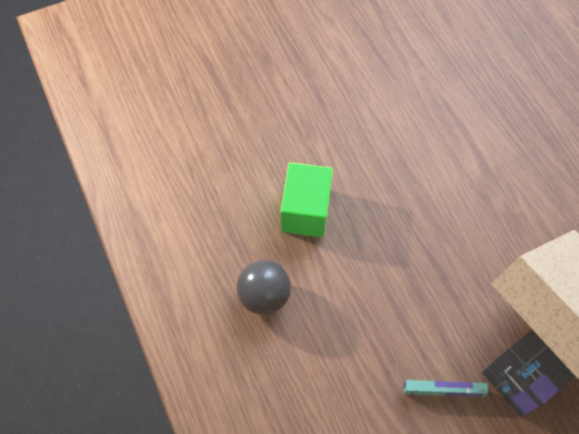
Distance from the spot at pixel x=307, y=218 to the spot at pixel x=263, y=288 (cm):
8.0
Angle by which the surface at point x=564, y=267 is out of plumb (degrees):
48
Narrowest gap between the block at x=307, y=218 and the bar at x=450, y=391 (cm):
15.4
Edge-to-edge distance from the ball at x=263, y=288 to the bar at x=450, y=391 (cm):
12.1
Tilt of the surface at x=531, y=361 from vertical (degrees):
90
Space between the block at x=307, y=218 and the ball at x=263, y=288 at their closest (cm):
4.2
